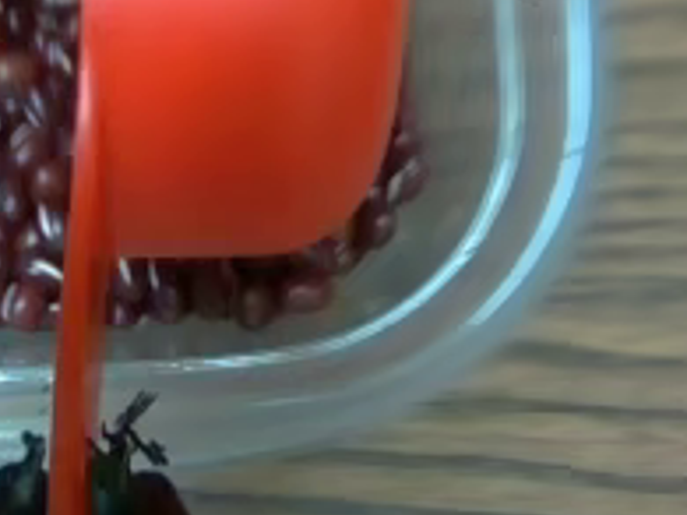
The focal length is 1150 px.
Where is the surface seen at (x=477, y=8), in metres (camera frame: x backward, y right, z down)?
(-0.200, 0.022, -0.043)

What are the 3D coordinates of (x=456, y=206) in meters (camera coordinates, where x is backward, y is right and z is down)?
(-0.198, 0.018, -0.009)

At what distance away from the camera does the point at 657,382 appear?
0.205 m

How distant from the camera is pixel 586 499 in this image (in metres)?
0.202

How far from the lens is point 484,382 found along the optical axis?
0.199 m

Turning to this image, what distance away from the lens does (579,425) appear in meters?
0.202

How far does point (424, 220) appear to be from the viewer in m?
0.197

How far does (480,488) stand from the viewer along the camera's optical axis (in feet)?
0.652

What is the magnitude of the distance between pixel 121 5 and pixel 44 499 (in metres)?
0.040

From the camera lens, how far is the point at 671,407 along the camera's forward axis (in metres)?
0.205

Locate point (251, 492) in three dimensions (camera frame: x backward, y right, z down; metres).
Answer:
(-0.192, -0.016, 0.037)

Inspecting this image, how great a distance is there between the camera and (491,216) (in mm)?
198

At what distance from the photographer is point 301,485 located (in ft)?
0.635
